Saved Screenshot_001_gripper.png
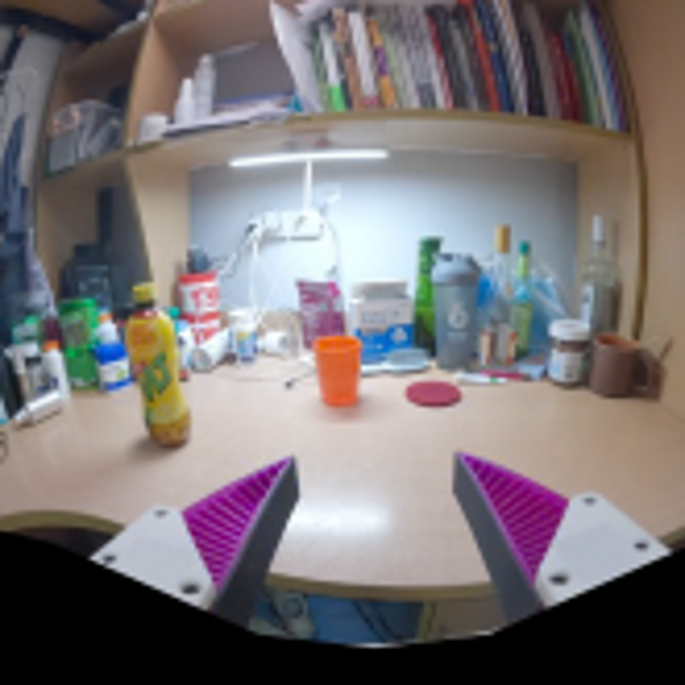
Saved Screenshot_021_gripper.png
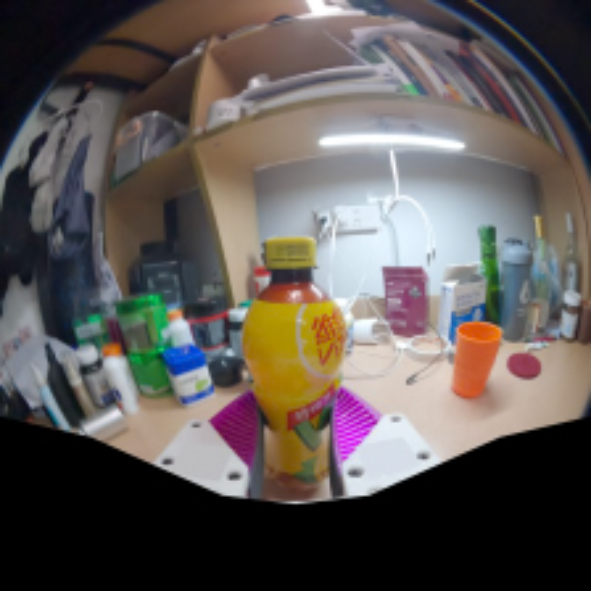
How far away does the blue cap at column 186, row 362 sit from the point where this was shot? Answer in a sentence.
The range from the camera to the blue cap at column 186, row 362 is 11.5 inches.
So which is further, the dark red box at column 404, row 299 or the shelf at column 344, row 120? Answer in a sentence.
Given the dark red box at column 404, row 299 and the shelf at column 344, row 120, the farther one from the lens is the dark red box.
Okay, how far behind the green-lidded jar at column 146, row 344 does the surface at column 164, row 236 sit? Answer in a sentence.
Compared with the green-lidded jar at column 146, row 344, the surface at column 164, row 236 is farther from the lens by 16.4 inches.
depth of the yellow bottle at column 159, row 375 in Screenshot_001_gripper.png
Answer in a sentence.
The distance between the lens and the yellow bottle at column 159, row 375 in Screenshot_001_gripper.png is 15.9 inches.
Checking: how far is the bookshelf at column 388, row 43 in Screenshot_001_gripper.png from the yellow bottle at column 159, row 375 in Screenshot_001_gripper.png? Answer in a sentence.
The actual distance between the bookshelf at column 388, row 43 in Screenshot_001_gripper.png and the yellow bottle at column 159, row 375 in Screenshot_001_gripper.png is close to 25.7 inches.
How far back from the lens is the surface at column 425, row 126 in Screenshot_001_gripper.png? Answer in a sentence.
The photo places the surface at column 425, row 126 in Screenshot_001_gripper.png at a depth of 21.2 inches.
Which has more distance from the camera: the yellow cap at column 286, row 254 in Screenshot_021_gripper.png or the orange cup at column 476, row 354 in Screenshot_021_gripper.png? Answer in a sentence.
In terms of distance to the camera, between the orange cup at column 476, row 354 in Screenshot_021_gripper.png and the yellow cap at column 286, row 254 in Screenshot_021_gripper.png the larger belongs to the orange cup.
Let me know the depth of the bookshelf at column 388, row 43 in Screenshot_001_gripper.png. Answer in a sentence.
The bookshelf at column 388, row 43 in Screenshot_001_gripper.png lies at roughly 19.0 inches from the camera.
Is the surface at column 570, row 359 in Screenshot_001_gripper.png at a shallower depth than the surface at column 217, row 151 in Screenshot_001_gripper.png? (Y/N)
Y
